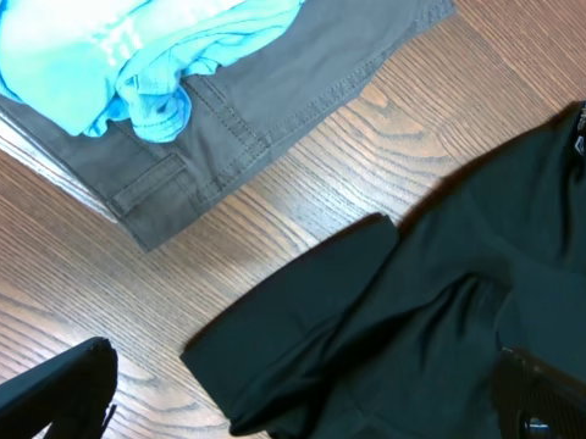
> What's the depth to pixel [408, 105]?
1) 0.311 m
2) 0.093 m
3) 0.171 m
1
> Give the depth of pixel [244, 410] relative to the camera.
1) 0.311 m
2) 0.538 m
1
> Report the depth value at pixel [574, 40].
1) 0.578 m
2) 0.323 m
2
